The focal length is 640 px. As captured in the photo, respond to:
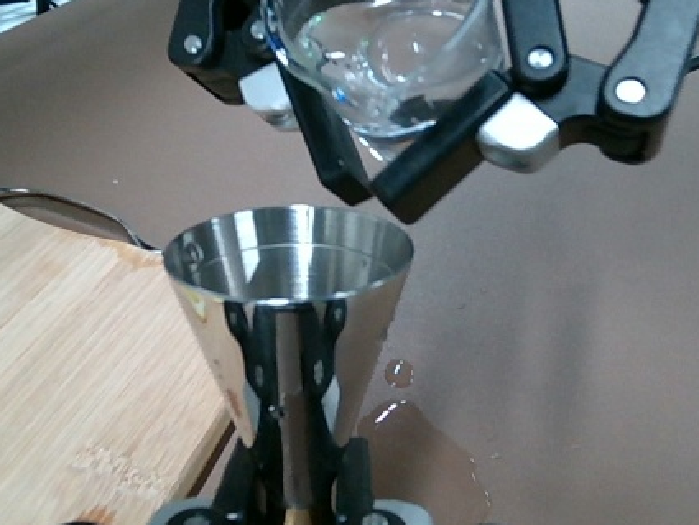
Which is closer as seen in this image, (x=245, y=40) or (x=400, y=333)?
(x=245, y=40)

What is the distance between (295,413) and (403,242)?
39 millimetres

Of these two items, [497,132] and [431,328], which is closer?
[497,132]

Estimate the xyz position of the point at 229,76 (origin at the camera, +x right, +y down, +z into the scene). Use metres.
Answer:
(-0.034, -0.053, 0.180)

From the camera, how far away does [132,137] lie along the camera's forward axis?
1.211 feet

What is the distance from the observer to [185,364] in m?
0.24

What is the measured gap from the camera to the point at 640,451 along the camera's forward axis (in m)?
0.26

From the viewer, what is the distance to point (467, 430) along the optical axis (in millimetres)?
255

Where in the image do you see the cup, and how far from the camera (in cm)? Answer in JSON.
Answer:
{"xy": [384, 5], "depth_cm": 15.0}

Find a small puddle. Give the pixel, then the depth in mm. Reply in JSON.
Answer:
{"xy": [416, 459], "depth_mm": 242}

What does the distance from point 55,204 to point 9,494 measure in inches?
6.26

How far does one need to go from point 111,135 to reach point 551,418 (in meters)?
0.28

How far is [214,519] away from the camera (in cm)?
12.1

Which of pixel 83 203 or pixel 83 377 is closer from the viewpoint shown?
pixel 83 377

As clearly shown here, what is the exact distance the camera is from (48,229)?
281 millimetres

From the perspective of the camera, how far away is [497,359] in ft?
0.93

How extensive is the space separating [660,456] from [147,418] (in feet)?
0.65

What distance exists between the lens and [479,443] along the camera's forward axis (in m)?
0.25

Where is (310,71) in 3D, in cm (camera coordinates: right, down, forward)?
(-0.9, -4.4, 14.4)
